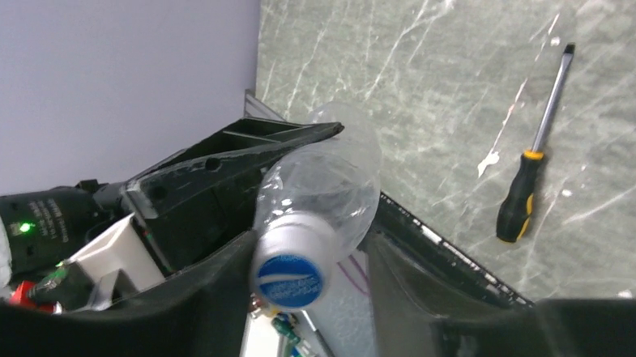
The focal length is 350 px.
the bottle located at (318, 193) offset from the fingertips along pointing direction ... 0.014 m.
